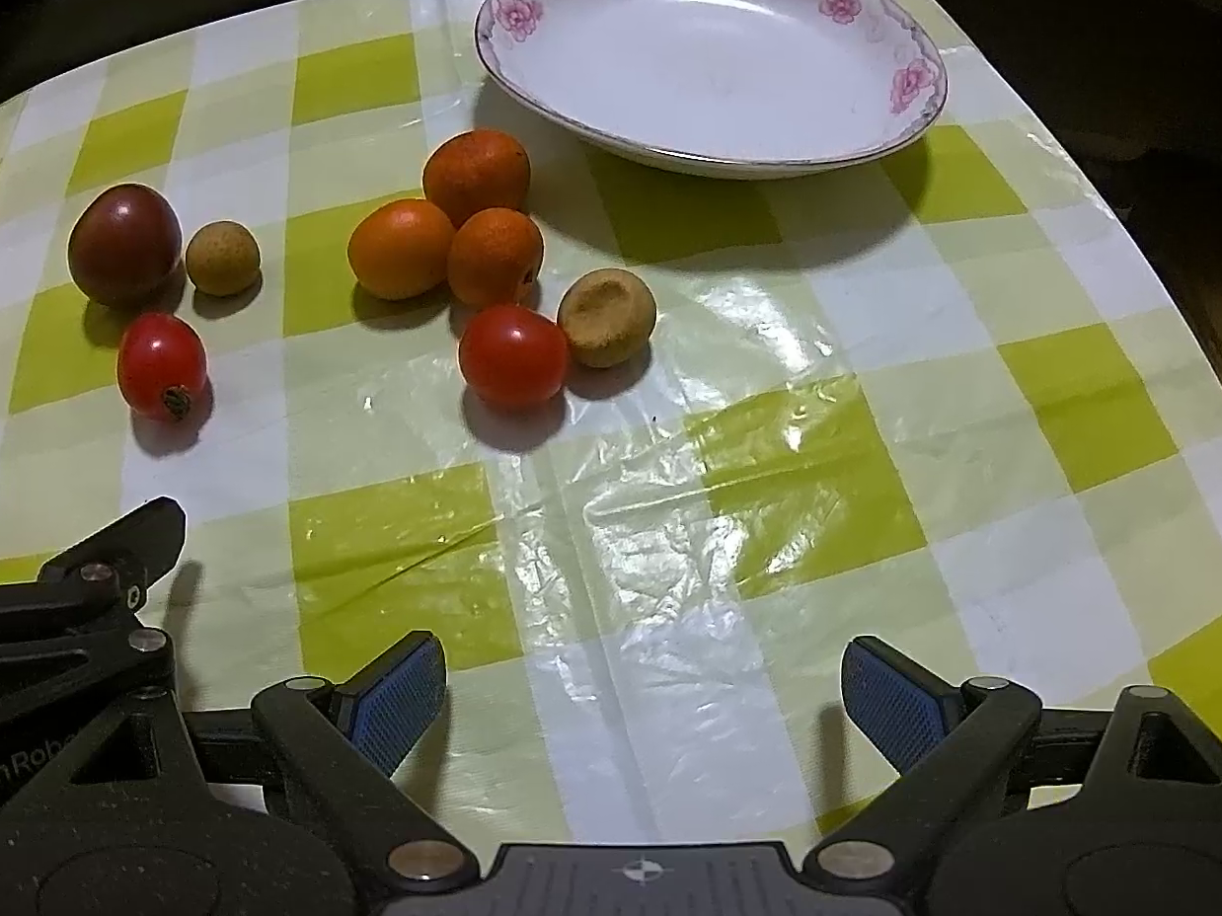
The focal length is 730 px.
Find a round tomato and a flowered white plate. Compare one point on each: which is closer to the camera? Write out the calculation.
Round tomato: at (513, 353), depth ~ 18.3 cm
Flowered white plate: at (678, 50), depth ~ 27.2 cm
Comparison: 18.3 < 27.2
Closer to the camera: round tomato
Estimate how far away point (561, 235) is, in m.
0.230
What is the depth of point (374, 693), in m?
0.106
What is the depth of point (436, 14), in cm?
28.5
